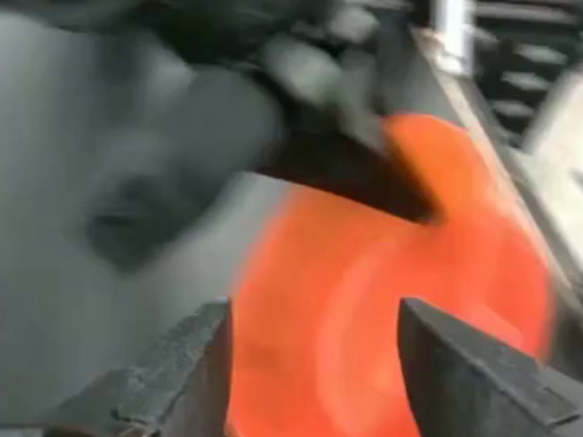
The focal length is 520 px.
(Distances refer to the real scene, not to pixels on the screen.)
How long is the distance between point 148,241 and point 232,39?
0.231 ft

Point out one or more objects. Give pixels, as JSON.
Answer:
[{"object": "bowl", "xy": [387, 338]}]

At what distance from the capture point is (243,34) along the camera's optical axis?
0.163 meters

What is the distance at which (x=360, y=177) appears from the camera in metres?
0.195

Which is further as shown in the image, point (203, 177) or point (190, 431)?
point (203, 177)

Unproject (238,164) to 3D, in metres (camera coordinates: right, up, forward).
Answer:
(-0.013, 0.013, 0.130)

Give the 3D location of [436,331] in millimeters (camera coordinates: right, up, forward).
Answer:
(24, -19, 87)

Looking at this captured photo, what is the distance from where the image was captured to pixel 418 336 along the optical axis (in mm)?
94

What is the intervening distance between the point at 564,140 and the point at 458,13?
1.795m

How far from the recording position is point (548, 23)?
2.208 ft

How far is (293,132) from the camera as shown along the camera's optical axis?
18.6cm

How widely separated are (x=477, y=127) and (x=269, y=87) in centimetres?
40.5

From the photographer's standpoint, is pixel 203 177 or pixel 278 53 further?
pixel 278 53

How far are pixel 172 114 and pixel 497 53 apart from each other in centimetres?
66.7

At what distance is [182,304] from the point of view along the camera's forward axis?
32.6 cm

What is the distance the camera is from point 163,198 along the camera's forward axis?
0.415 feet

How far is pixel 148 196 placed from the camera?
128 mm

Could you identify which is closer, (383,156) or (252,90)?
(252,90)
